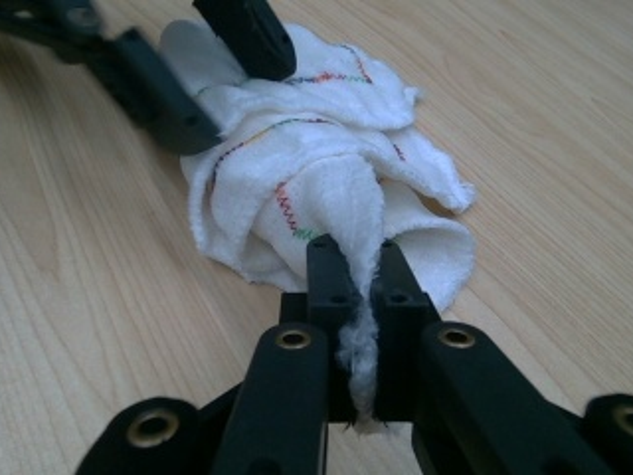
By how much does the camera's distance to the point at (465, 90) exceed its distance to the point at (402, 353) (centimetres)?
16.8

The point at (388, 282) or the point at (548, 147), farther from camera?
point at (548, 147)

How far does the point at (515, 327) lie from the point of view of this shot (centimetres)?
16.3

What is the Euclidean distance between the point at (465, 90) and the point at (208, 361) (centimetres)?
20.2

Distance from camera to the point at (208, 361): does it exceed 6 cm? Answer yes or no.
Yes

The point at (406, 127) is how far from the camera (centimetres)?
20.2

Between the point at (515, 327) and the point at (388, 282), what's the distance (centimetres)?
10.5

